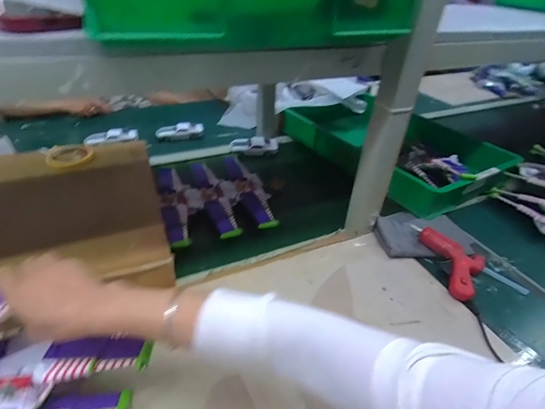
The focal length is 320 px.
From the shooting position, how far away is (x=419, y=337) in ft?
1.543

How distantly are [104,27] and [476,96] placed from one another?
1887mm

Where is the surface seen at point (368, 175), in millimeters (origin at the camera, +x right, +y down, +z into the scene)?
(171, -51, 576)

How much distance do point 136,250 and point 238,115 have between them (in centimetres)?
69.7

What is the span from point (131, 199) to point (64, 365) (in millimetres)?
318

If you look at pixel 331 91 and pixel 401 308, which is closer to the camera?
pixel 401 308

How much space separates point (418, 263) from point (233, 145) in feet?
1.837

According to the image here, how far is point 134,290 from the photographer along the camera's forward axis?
1.047ft

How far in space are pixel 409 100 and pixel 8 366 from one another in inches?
25.76

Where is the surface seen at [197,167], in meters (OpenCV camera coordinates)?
(-0.184, -0.089, 0.788)

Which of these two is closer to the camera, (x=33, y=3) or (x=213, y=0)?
(x=213, y=0)

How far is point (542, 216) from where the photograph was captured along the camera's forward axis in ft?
2.274

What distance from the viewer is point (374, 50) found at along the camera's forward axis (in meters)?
0.458

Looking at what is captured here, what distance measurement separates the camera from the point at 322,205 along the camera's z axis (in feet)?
2.514

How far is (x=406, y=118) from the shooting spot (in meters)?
0.506

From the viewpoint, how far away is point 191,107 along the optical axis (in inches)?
44.94

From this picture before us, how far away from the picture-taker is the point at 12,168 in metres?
0.657

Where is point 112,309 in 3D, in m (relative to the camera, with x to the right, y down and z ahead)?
(-0.151, 0.098, 0.303)

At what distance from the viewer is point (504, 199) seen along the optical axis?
753 mm

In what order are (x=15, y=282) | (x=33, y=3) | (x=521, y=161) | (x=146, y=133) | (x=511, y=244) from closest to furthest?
1. (x=15, y=282)
2. (x=33, y=3)
3. (x=511, y=244)
4. (x=521, y=161)
5. (x=146, y=133)

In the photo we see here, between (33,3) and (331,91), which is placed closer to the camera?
(33,3)

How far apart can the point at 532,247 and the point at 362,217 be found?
35.7 centimetres

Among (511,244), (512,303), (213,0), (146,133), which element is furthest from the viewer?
(146,133)
